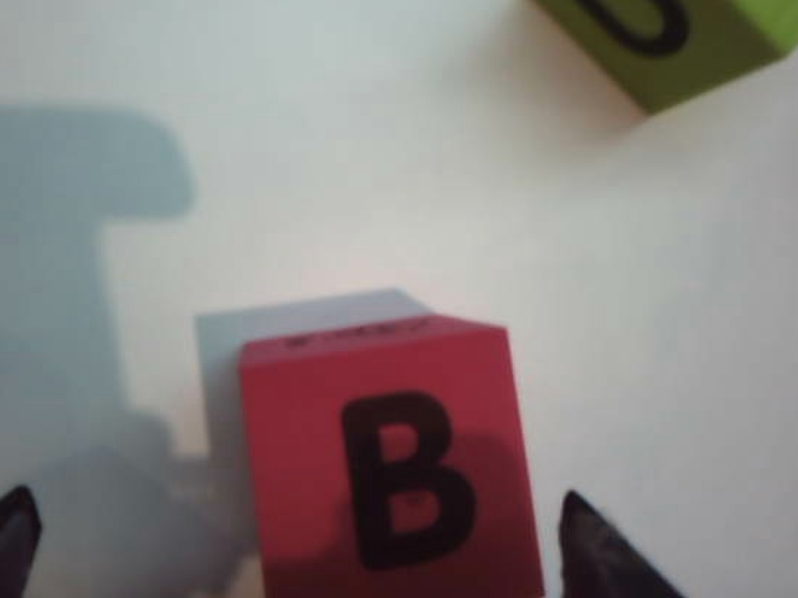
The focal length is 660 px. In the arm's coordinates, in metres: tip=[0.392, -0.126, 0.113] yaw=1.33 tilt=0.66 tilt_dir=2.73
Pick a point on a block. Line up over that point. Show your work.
Block: at (393, 488)
Where the gripper would land: (290, 480)
Gap right in the image ≈ 0.019 m
Gap up in the image ≈ -0.002 m
Image right, in the arm's axes = (cos(yaw), sin(yaw)) = (cos(1.33), sin(1.33)) = (0.238, 0.971)
Image up, in the arm's axes = (-sin(yaw), cos(yaw)) = (-0.971, 0.238)
Move = gap right × image right + gap up × image up = 0.019 × (0.238, 0.971) + (-0.002) × (-0.971, 0.238) = (0.006, 0.018) m
Goal = tip + move = (0.392, -0.126) + (0.006, 0.018) = (0.398, -0.108) m
Length of the move = √(0.006² + 0.018²) = 0.019 m
Lined up before the move (within 0.02 m)? 0.019 < 0.02, so yes
